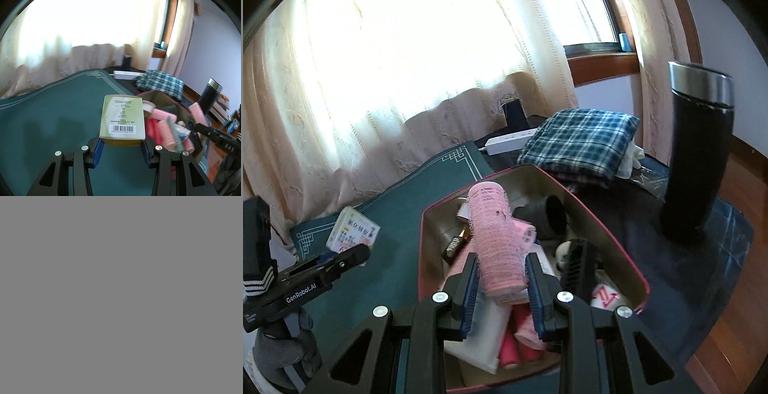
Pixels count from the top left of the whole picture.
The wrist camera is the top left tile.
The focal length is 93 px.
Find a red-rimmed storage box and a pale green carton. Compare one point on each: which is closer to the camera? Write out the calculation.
Red-rimmed storage box: at (159, 94), depth ≈ 31.5 cm
Pale green carton: at (122, 117), depth ≈ 9.3 cm
Compare the depths: 9.3 < 31.5
Answer: pale green carton
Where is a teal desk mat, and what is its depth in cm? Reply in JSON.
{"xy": [52, 114], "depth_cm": 23.8}
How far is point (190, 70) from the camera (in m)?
1.83
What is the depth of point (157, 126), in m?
0.22
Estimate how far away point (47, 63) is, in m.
0.27
